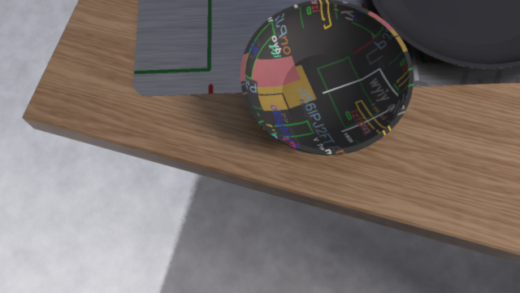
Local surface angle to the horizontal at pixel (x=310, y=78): 0°
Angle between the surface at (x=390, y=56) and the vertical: 38°
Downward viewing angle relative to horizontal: 69°
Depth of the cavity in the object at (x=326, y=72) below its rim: 33 mm
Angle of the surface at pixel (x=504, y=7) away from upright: 90°
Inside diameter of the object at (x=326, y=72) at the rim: 135 mm
